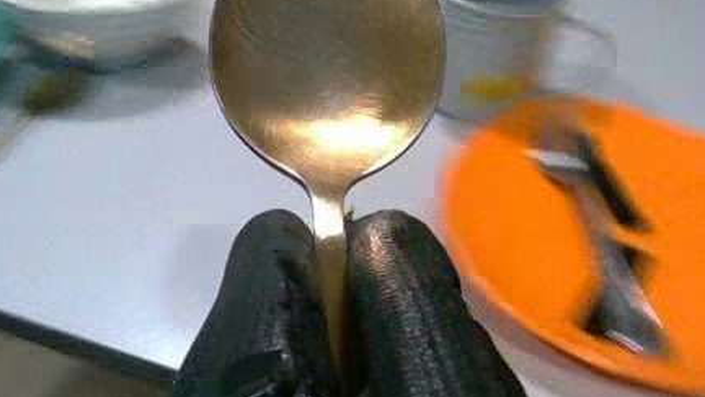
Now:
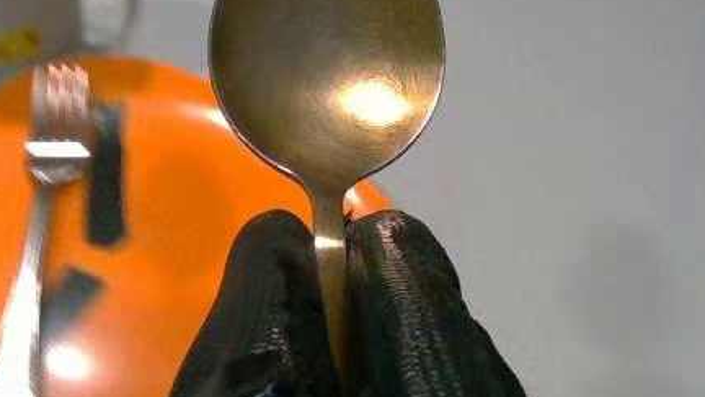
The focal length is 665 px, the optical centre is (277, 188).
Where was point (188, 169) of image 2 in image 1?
[672, 183]
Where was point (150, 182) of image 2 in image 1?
[646, 190]
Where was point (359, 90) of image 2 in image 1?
moved
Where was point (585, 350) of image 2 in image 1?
out of view
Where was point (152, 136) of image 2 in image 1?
[631, 158]
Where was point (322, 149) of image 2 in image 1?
moved
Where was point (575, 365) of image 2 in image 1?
out of view
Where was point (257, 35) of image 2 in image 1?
moved
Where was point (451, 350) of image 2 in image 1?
on the gripper
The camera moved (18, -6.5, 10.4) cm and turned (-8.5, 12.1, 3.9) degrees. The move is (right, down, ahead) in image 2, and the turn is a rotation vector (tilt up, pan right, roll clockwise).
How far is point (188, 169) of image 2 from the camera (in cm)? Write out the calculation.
In image 1: (672, 183)
Lens distortion: small
Without the rotation = (672, 183) rotated by (8.5, -12.1, -3.9) degrees = (501, 68)
Parallax in x = 501 − 188 = 313 px
Pixels from centre = 501 − 277 = 224 px
Depth = (focal length × move right − pixels from centre × move ahead) / parallax = (665 × 18 − 224 × 10.4) / 313 = (11970 − 2329.6) / 313 = 9640.4 / 313 = 30.8 cm
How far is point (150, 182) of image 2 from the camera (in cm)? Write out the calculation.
In image 1: (646, 190)
Lens distortion: small
Without the rotation = (646, 190) rotated by (8.5, -12.1, -3.9) degrees = (479, 76)
Parallax in x = 479 − 150 = 329 px
Pixels from centre = 479 − 277 = 202 px
Depth = (focal length × move right − pixels from centre × move ahead) / parallax = (665 × 18 − 202 × 10.4) / 329 = (11970 − 2100.8) / 329 = 9869.2 / 329 = 30.0 cm
